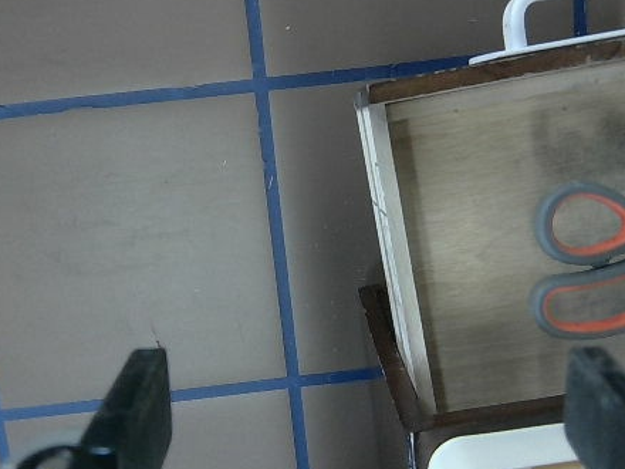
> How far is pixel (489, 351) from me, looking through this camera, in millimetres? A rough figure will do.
Approximately 400 millimetres.
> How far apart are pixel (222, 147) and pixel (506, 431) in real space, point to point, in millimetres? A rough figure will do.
Estimated: 285 millimetres.
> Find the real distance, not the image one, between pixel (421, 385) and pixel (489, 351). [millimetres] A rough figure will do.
They're about 54 millimetres apart.
